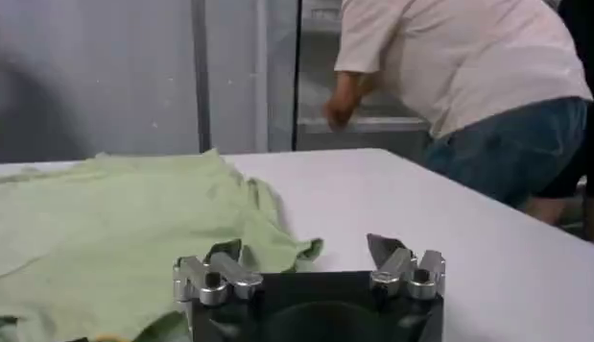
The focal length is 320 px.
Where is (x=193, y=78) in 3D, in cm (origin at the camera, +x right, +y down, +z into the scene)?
(-53.7, -47.9, 165.7)

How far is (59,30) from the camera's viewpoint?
143.2 centimetres

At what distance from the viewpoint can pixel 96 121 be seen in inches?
62.64

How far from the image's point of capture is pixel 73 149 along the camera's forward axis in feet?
5.26

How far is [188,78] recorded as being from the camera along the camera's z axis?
165.1 cm

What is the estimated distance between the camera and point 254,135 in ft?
6.05

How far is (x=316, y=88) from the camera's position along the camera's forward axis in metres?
1.65

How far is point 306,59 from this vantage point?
1.60 m

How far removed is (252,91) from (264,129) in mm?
231

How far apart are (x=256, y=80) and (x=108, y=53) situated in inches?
28.08

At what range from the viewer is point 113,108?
1593 mm

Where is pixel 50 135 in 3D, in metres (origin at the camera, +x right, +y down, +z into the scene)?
(-1.209, -0.171, 1.554)

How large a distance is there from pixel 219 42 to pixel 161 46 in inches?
10.98

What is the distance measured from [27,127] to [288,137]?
4.300ft

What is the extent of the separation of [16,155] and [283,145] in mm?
1343

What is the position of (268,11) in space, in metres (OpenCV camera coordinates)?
(-0.129, -0.715, 1.435)

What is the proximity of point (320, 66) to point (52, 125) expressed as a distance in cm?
135.0

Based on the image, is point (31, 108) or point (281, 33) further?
point (31, 108)

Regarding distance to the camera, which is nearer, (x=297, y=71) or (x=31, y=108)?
(x=297, y=71)

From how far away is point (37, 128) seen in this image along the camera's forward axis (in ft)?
5.02
